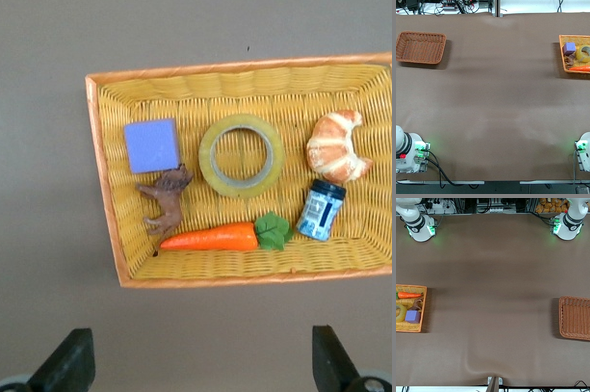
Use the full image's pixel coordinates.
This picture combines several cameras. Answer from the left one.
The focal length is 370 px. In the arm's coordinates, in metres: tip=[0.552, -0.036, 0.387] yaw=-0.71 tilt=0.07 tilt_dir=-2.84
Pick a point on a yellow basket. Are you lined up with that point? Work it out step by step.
Yellow basket: at (245, 65)
Going straight down, the gripper lands at: (227, 197)
Gap right in the image: about 0.024 m
Gap up in the image: about 0.166 m
Image right, in the arm's axes = (cos(yaw), sin(yaw)) = (cos(-0.71), sin(-0.71)) = (0.758, -0.652)
Image up, in the arm's axes = (-sin(yaw), cos(yaw)) = (0.652, 0.758)
Move = gap right * image right + gap up * image up = 0.024 * (0.758, -0.652) + 0.166 * (0.652, 0.758) = (0.126, 0.110) m
Target = tip + move = (0.552, -0.036) + (0.126, 0.110) = (0.678, 0.074) m
Length of the move = sqrt(0.126^2 + 0.110^2) = 0.167 m
Lined up (within 0.02 m)? 0.167 >= 0.02, so no
